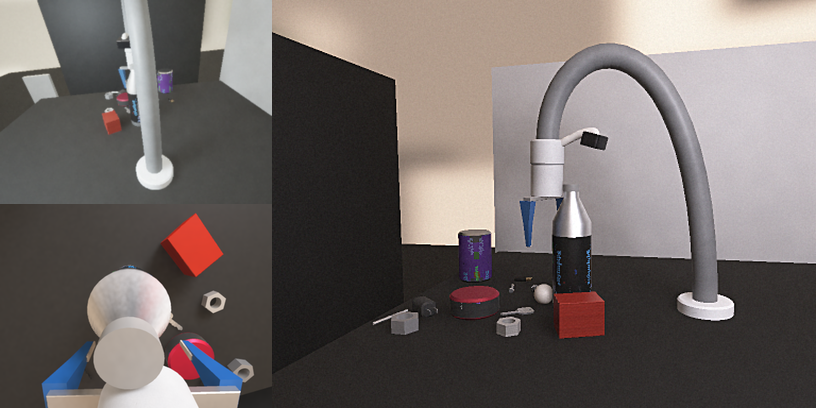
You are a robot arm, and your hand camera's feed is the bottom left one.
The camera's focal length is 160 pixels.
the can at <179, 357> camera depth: 280 millimetres
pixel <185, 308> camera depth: 293 millimetres
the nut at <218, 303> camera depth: 284 millimetres
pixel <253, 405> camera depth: 656 millimetres
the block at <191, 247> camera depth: 216 millimetres
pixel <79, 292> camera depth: 278 millimetres
